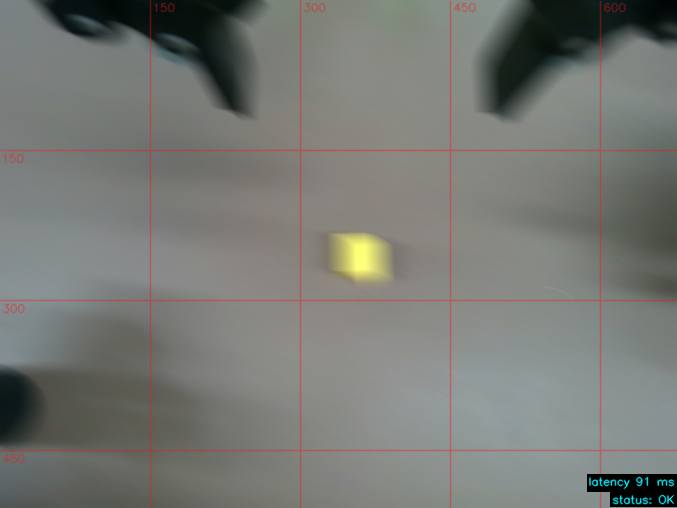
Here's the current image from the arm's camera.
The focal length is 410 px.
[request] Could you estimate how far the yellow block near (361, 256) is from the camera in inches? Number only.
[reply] 20.4
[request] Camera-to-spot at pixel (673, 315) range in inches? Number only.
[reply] 21.8
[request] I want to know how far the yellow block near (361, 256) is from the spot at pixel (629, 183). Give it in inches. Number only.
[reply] 16.6
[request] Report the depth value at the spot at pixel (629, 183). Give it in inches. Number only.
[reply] 23.4
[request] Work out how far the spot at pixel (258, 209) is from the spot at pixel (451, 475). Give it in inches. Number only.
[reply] 17.0
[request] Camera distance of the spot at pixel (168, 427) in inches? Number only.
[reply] 20.4
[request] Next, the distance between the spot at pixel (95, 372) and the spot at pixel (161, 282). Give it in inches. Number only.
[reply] 5.6
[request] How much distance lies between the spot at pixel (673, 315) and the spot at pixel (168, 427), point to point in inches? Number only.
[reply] 27.1
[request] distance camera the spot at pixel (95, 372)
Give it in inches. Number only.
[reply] 21.0
